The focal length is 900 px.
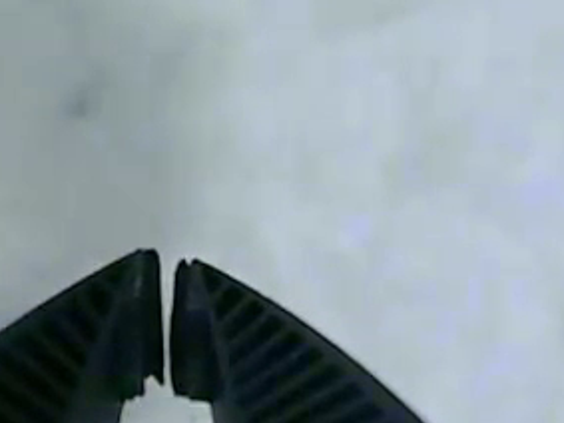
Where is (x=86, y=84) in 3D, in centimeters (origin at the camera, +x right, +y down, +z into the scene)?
(-3.0, -1.9, 13.5)

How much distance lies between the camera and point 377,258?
14.6 cm

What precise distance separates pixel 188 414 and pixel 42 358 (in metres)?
0.054

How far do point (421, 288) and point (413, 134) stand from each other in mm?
25

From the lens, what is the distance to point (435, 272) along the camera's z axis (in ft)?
0.483

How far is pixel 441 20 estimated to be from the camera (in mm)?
132

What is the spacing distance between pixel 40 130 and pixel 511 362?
83 millimetres

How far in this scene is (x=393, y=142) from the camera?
0.139 metres

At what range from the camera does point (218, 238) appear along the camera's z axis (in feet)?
0.473

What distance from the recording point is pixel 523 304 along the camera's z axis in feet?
0.490

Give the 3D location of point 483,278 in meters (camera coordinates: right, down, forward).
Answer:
(0.031, 0.010, 0.148)

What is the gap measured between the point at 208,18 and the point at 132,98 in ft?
0.056

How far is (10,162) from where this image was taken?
0.456ft

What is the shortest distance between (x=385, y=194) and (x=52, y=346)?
5.9 centimetres

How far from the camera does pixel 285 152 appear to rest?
0.139 m

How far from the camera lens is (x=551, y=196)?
0.144 meters

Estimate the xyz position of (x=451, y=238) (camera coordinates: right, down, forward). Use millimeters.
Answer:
(26, 4, 146)
